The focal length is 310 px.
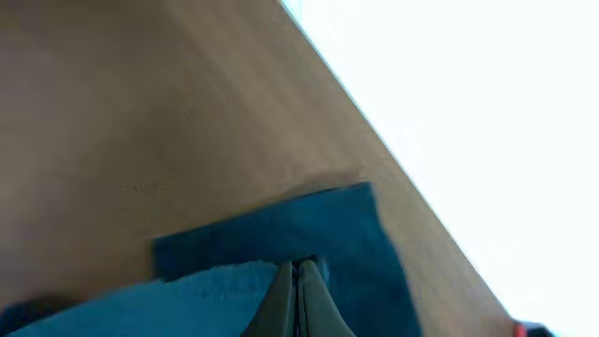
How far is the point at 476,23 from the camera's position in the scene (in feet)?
0.996

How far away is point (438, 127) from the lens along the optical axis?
40.3 cm

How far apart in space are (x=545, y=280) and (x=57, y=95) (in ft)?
2.192

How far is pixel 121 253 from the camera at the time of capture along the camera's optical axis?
23.8 cm

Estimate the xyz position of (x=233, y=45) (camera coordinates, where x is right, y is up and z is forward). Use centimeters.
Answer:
(-7.6, 14.2, 34.6)

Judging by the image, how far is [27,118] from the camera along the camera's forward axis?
0.730ft

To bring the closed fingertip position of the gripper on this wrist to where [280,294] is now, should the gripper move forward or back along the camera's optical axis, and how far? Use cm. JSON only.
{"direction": "back", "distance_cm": 2.4}

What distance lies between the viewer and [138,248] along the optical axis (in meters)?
0.245

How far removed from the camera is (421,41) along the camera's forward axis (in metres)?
0.344

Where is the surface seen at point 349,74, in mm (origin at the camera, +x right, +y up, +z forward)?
(69, 133, 424)

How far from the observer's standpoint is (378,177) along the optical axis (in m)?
0.440

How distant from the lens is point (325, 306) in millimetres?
65

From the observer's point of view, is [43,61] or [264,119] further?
[264,119]

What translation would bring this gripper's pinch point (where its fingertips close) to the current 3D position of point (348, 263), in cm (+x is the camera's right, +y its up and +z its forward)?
(6.0, -8.1, 27.5)

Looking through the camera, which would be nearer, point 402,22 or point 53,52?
point 53,52

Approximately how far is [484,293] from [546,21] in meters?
0.456

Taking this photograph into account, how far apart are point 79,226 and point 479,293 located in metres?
0.595

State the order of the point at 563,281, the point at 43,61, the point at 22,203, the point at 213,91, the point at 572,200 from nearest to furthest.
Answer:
the point at 22,203 → the point at 43,61 → the point at 213,91 → the point at 572,200 → the point at 563,281

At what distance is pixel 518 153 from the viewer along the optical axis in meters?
0.366

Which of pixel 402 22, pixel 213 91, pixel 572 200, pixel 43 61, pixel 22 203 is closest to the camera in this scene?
pixel 22 203

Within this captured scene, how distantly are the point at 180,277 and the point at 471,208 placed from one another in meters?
0.417

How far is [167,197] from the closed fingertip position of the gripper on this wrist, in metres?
0.208

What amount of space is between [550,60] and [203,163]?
1.148ft

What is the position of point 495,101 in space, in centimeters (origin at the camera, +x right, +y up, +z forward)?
(22.1, 7.7, 34.2)

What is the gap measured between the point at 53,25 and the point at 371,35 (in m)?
0.317

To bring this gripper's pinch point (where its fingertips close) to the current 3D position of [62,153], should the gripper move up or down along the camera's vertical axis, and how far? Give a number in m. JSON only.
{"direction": "up", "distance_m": 0.046}
